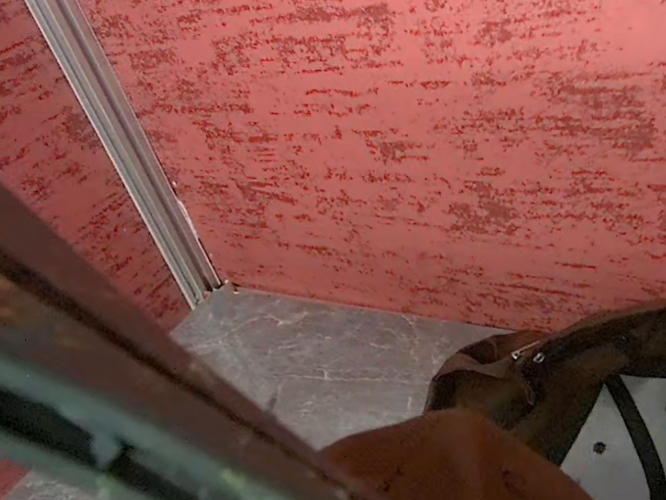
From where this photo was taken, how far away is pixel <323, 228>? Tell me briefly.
0.718 m.
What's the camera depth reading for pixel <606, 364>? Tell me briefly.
I'd say 0.419 m.
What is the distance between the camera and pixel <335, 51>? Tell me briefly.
Around 0.579 m.
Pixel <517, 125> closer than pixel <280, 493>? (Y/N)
N
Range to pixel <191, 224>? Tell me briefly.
The depth is 0.866 m.
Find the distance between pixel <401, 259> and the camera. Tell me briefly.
Its depth is about 0.674 m.
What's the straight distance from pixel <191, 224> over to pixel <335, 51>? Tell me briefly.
Straight line: 0.357 m.
